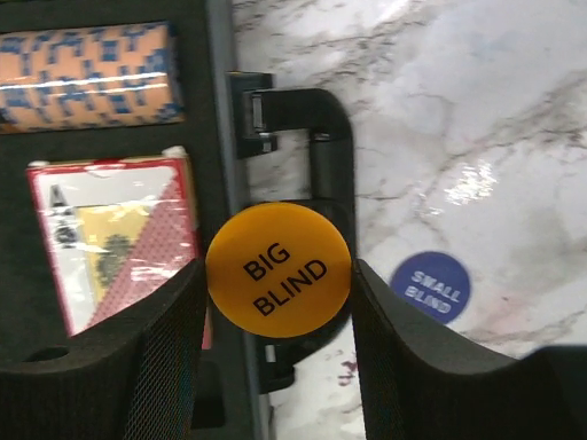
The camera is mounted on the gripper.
Tell me the distance between the camera and point [292, 363]. Say it as you would aloud.
Answer:
Twenty-four centimetres.
i need the depth for the orange disc at [279, 269]
Say it as you would aloud.
Answer:
Fifteen centimetres.
Please tell me the depth of the chip rolls at [55, 75] as seen from the camera. Say it as you would aloud.
Answer:
Seventeen centimetres.
Find the real distance, not the image one, between the chip rolls at [55, 75] and point [30, 340]. Say it as you would aloud.
Answer:
Thirteen centimetres.
Now determine: the blue disc at [430, 287] or point [104, 374], which is farther from the camera?
Answer:
The blue disc at [430, 287].
What's the range from the camera to the red deck at [118, 229]? Say it as you would aloud.
Answer:
Nineteen centimetres.
How far from the blue disc at [430, 287] is the orange disc at [279, 269]? Say it as you would aloud.
Answer:
Fourteen centimetres.
